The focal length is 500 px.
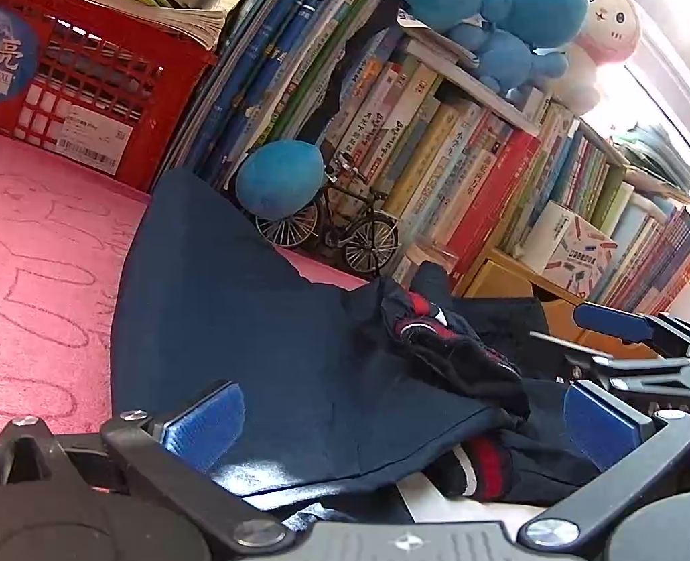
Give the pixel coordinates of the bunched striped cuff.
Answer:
[450,348]

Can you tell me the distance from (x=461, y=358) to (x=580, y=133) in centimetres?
48.9

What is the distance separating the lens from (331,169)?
0.476m

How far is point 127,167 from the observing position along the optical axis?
0.373 m

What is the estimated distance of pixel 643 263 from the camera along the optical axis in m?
0.700

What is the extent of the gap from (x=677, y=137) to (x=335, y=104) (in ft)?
2.696

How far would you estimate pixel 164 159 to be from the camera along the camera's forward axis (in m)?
0.386

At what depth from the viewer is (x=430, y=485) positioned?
0.747 ft

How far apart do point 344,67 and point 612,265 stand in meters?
0.520

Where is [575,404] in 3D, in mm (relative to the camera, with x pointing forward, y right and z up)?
(123, 62, -34)

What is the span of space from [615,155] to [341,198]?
436 millimetres

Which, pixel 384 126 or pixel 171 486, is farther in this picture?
pixel 384 126

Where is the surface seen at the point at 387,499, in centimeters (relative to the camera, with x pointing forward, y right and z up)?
(20.8, 1.7, -9.8)

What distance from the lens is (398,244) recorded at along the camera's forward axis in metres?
0.555

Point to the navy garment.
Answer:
[249,341]

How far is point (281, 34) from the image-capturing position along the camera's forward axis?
0.386m

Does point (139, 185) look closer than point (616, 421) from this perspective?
No

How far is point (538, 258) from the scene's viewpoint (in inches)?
24.18
